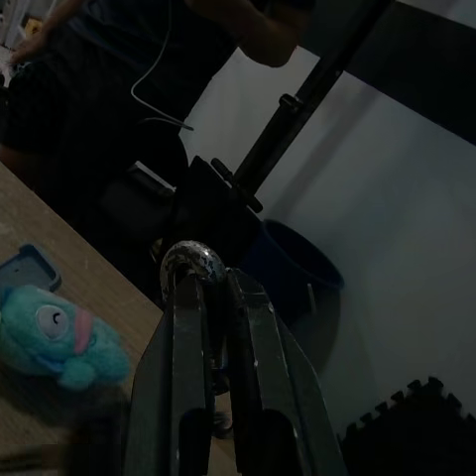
<question>The length of the teal plush charm is what in meters? Round it. Number only.</question>
<answer>0.09</answer>
<question>Tell me how wide the teal plush charm is. (in meters) Round it. Number only.</question>
<answer>0.05</answer>
